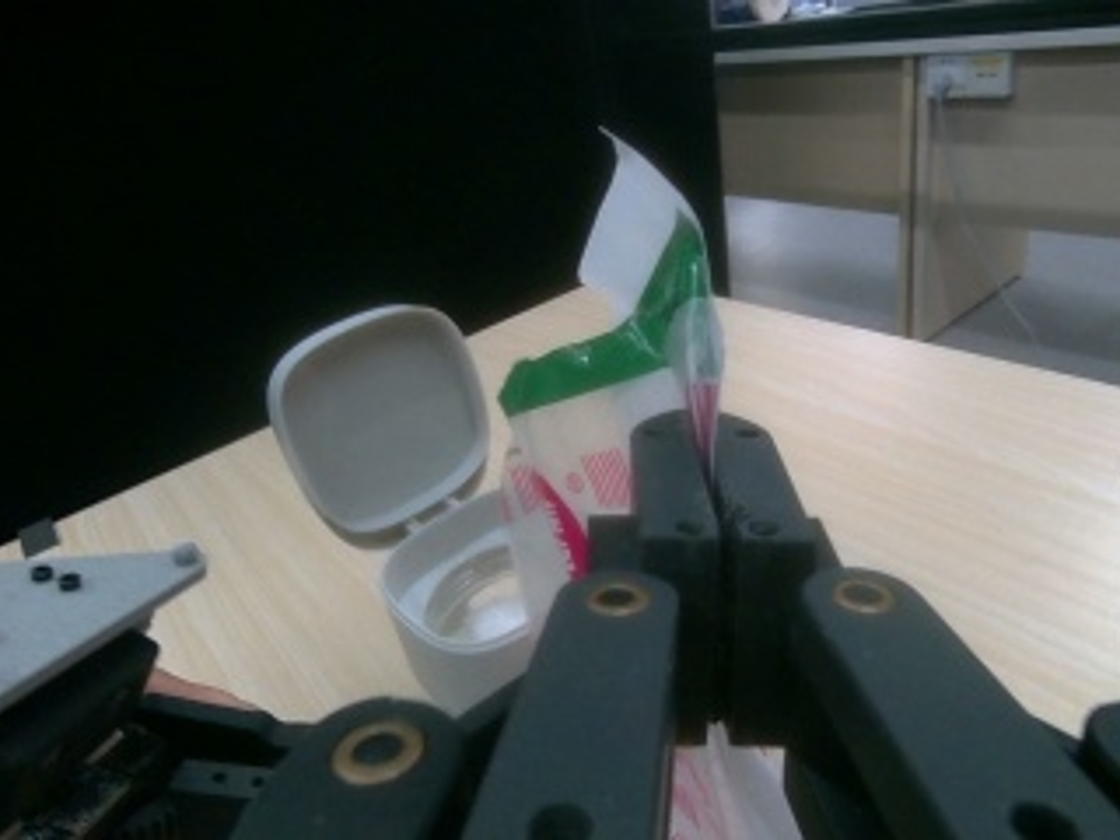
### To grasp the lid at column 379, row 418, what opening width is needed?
About 73 mm

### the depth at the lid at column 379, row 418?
About 275 mm

